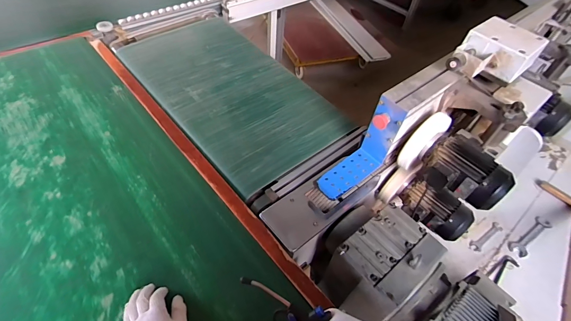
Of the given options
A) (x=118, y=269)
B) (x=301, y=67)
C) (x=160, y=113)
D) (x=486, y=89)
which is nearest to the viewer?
(x=118, y=269)

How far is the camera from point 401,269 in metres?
0.752

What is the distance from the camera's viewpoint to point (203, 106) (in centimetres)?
103.8

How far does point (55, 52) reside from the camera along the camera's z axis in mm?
1179

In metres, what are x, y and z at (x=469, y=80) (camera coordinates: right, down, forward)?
(0.488, -0.213, 0.822)

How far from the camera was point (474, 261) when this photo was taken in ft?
3.698

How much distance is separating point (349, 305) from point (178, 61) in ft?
3.284

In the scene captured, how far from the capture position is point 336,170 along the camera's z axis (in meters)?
0.865

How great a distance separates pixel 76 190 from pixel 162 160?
0.739ft

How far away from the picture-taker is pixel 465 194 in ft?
2.577

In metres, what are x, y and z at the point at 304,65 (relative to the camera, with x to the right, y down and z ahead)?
(0.168, -0.821, 2.689)

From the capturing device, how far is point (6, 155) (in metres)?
0.854

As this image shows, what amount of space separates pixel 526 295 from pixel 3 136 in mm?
1726

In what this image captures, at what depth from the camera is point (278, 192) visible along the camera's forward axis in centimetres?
86.3

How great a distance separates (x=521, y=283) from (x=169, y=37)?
62.92 inches

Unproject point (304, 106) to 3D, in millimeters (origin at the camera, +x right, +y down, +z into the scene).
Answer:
(69, -193, 1104)

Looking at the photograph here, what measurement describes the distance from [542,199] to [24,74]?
6.923ft

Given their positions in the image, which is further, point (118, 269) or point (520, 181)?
point (520, 181)

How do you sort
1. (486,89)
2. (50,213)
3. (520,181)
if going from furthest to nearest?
(520,181) > (486,89) > (50,213)

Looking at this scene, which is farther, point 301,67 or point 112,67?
point 301,67

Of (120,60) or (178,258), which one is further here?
(120,60)

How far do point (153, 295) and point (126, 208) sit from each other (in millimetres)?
260

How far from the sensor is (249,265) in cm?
72.1
